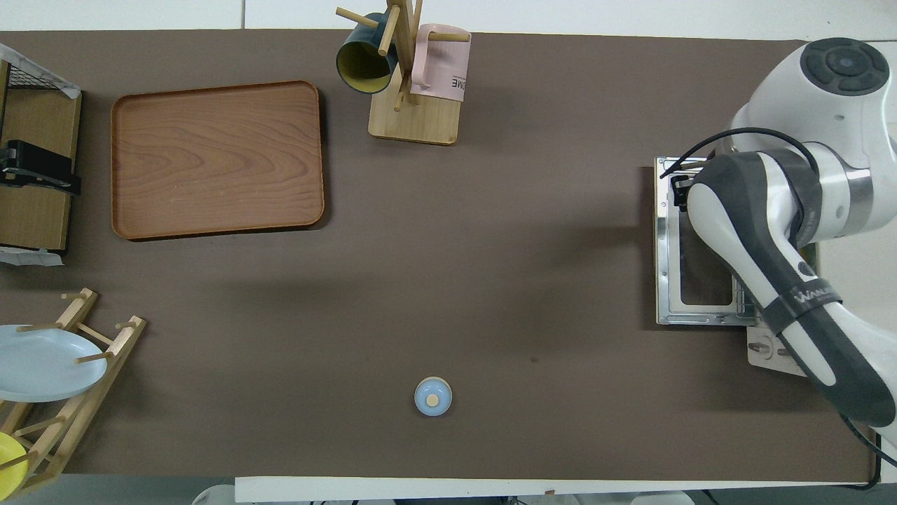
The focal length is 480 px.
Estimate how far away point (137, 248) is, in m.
0.846
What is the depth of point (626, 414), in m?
0.834
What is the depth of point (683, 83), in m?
0.883
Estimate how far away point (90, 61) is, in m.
0.884
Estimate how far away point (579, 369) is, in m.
0.838
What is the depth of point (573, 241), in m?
0.850
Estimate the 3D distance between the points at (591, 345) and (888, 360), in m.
0.505
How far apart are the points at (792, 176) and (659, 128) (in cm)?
48.6
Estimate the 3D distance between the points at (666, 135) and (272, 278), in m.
0.754
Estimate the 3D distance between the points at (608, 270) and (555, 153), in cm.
23.1
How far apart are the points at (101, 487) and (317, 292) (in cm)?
135.2
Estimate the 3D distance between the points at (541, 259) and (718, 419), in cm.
41.4
